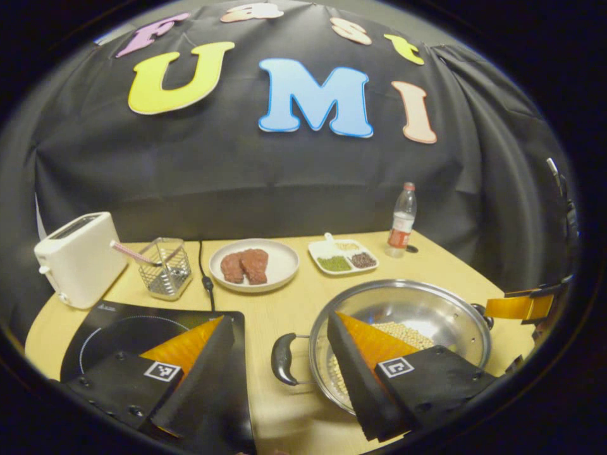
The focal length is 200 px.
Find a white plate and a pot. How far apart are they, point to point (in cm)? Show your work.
White plate: at (283, 258), depth ≈ 51.8 cm
Pot: at (413, 304), depth ≈ 26.5 cm
Offset across the image ≈ 22.3 cm
Depth offset = 51.8 - 26.5 = 25.3 cm
Distance = sqrt(offset across the image^2 + depth offset^2) = sqrt(22.3^2 + 25.3^2) = 33.7 cm
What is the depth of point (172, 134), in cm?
45.7
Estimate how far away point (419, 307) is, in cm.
25.7
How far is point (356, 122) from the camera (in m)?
0.512
